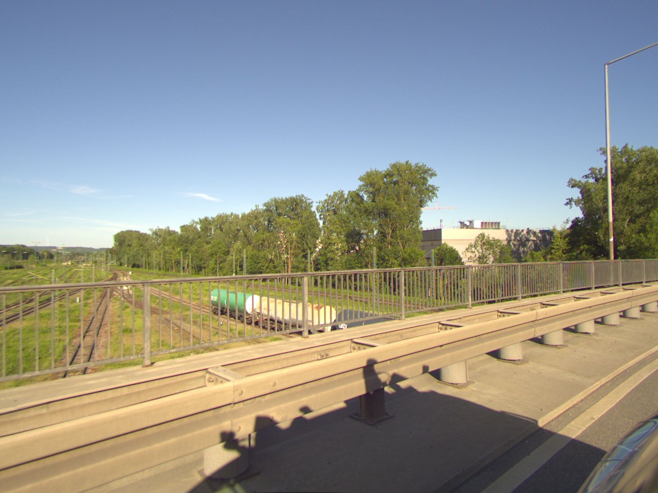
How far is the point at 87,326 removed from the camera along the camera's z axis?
5674 cm

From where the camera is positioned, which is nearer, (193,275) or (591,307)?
(193,275)

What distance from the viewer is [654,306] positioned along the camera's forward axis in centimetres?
959

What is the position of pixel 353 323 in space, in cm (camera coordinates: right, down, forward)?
(240, 739, 4130)

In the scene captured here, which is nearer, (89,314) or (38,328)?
(38,328)

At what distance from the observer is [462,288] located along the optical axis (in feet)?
31.2

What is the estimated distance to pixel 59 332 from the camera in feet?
167

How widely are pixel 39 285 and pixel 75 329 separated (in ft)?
197

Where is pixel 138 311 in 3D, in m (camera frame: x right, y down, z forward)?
(-33.53, 11.01, 69.56)

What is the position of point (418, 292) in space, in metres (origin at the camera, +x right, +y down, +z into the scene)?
(1.80, 0.90, 8.44)

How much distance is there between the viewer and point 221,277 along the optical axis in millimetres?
5380

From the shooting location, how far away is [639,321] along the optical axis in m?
8.02

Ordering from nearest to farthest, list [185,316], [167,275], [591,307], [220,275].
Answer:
[167,275] < [220,275] < [591,307] < [185,316]

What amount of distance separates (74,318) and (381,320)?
50.1 m

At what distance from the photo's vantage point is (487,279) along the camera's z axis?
33.8ft

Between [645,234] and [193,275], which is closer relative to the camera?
[193,275]

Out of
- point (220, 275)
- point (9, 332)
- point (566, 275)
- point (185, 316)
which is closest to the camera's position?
point (220, 275)

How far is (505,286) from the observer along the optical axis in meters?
10.8

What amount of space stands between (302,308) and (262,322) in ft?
33.8

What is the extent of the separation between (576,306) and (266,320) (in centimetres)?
5216

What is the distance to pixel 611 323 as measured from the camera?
777 centimetres

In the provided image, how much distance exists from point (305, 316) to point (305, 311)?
590 mm

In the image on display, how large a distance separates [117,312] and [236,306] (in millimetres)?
25041
